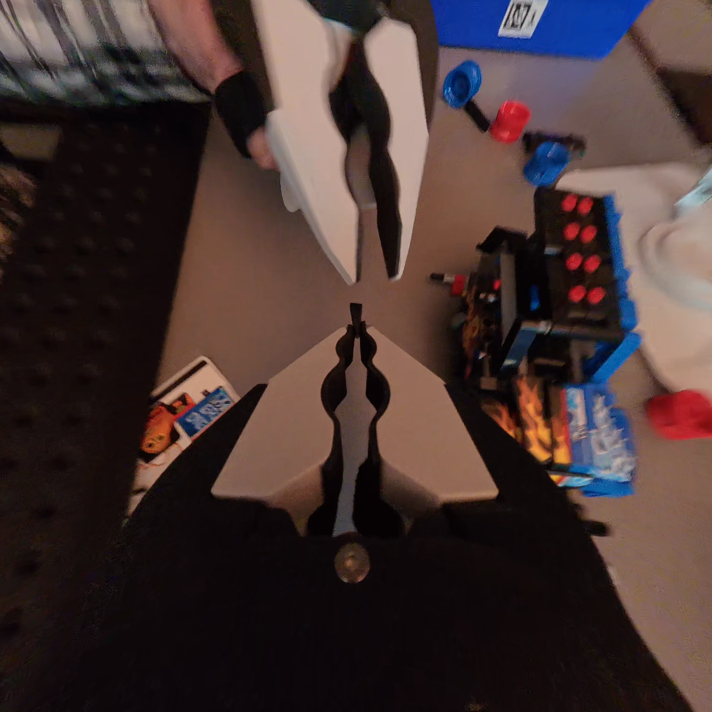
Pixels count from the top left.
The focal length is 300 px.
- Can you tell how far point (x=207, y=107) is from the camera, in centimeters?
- 26.3 cm
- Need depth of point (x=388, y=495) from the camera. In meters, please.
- 0.073 m
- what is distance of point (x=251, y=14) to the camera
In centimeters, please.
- 9.8 cm
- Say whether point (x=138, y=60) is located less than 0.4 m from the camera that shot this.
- yes
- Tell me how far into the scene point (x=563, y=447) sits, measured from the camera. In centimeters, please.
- 12.8 cm
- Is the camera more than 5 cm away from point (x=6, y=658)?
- yes
